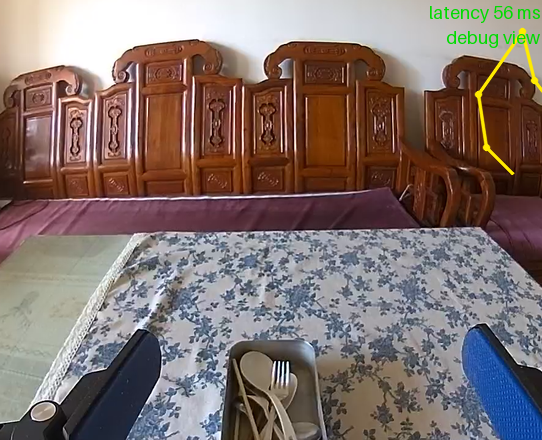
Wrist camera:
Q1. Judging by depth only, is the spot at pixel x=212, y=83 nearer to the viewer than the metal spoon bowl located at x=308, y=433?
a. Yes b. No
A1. b. No

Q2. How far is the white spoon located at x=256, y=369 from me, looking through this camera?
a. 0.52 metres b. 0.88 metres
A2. a. 0.52 metres

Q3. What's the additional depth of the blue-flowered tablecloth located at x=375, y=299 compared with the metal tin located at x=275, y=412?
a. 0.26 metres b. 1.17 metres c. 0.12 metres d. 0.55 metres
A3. a. 0.26 metres

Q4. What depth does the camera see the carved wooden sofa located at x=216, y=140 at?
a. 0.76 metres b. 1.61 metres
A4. b. 1.61 metres

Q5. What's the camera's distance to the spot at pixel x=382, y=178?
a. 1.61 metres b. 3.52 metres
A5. a. 1.61 metres

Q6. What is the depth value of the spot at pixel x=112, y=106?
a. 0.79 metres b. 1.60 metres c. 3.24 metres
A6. b. 1.60 metres

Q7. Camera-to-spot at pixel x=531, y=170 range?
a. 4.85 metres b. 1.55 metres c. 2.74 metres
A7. b. 1.55 metres

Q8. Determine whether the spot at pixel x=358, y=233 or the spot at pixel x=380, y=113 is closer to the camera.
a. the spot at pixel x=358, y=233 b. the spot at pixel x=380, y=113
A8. a. the spot at pixel x=358, y=233

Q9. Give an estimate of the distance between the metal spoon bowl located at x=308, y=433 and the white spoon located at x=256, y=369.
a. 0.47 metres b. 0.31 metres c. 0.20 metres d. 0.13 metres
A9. d. 0.13 metres

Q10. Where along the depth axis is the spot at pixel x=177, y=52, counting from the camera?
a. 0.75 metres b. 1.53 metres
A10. b. 1.53 metres

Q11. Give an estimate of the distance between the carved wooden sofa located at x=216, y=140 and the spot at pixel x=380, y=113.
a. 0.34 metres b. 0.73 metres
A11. b. 0.73 metres

